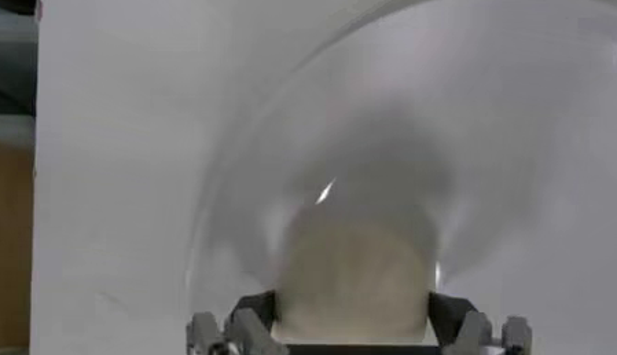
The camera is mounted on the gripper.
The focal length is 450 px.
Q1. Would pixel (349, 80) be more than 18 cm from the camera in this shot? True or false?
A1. True.

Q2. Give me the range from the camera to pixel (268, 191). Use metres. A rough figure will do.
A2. Around 0.23 m.

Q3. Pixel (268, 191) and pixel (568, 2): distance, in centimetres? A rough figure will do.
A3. Around 17 cm.

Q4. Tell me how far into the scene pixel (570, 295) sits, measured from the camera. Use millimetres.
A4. Around 230 mm.

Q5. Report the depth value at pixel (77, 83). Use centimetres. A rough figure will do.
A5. Around 26 cm.

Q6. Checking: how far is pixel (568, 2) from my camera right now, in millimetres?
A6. Around 212 mm.

